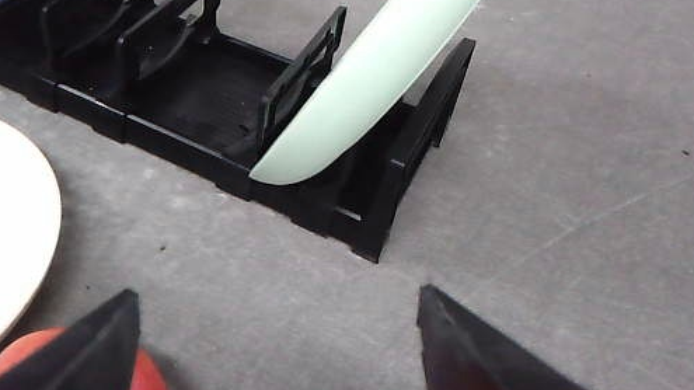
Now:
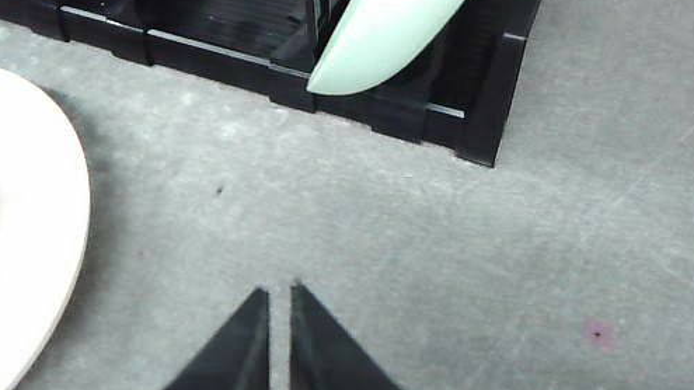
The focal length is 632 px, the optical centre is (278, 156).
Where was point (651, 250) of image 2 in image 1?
hidden
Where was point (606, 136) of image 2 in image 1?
[461, 254]
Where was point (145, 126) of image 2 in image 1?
[109, 189]
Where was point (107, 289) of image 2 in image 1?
[54, 312]
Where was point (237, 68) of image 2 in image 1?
[194, 156]
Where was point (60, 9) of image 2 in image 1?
[58, 85]
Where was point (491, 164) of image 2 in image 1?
[376, 261]
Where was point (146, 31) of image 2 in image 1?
[126, 115]
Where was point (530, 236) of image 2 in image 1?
[396, 317]
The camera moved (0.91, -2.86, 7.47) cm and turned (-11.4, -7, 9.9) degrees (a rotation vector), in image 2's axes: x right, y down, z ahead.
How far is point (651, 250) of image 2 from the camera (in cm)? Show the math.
Match in image 1: hidden, so can't triangulate
Depth by eye ≈ 24.2 cm
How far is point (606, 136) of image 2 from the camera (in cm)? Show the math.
Match in image 1: (461, 254)
Lens distortion: small
Without the rotation = (461, 254) rotated by (11.4, 7, -9.9) degrees = (551, 88)
Shift in x = 551 - 606 = -55 px
Pixels from centre = 551 - 278 = 273 px
Depth = (focal length * move right - pixels from centre * move ahead) / shift = (632 * 0.91 - 273 * 7.47) / (-55) = (575.12 - 2039.31) / (-55) = -1464.19 / (-55) = 26.6 cm
